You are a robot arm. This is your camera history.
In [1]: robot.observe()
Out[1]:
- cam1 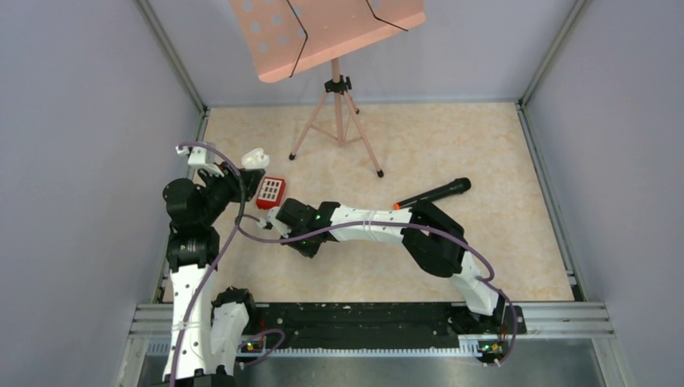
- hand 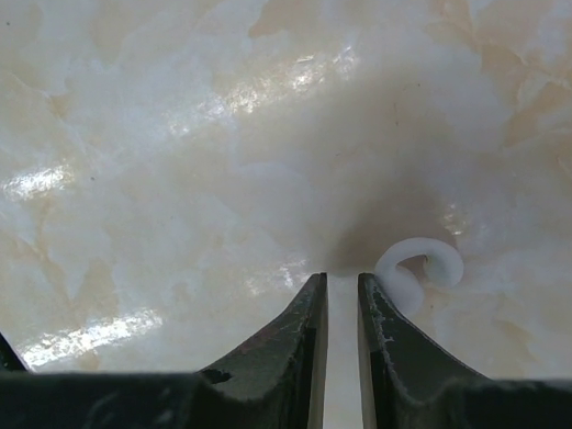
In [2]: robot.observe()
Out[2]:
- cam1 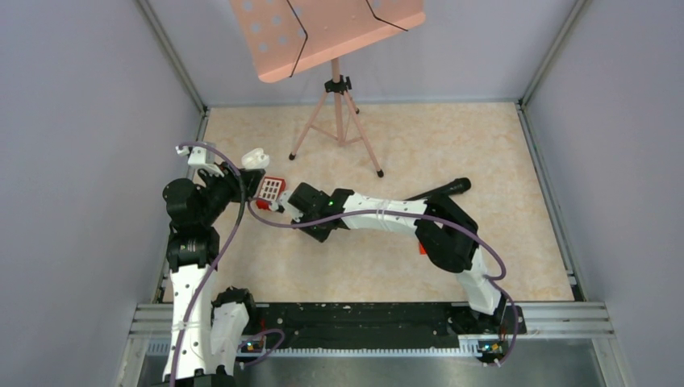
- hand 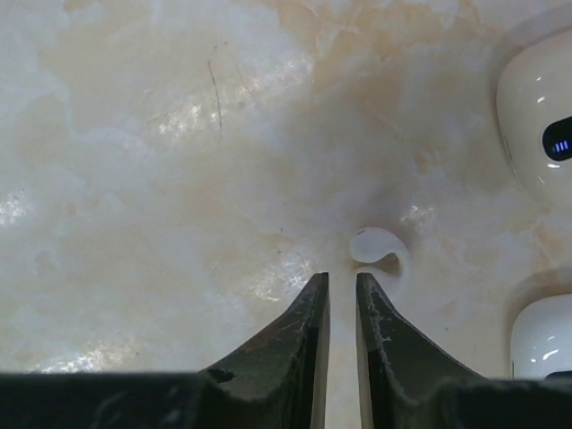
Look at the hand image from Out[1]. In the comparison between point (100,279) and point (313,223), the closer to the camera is point (313,223).
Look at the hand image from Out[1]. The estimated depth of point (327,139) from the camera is 14.2 cm.
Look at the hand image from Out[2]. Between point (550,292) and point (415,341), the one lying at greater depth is point (550,292).
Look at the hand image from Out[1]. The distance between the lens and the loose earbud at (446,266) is 14.9 cm.
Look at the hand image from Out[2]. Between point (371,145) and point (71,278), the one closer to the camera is point (371,145).
